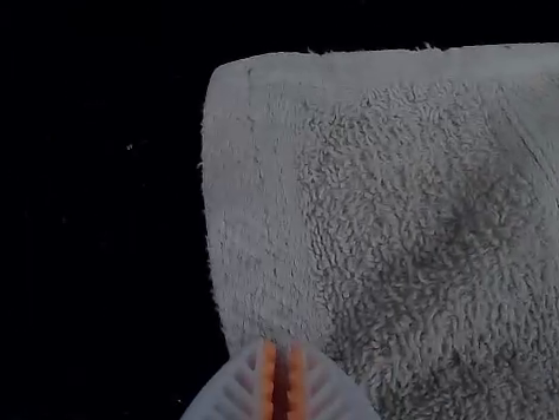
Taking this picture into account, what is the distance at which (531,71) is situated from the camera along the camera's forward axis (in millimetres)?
144

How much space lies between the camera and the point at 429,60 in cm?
14.4

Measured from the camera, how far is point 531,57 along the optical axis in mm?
144

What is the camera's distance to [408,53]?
14.4 centimetres

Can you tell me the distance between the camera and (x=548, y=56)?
0.145 meters

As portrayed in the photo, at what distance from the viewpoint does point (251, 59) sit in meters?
0.140

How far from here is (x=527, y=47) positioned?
0.145 meters

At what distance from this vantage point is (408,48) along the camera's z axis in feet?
0.470
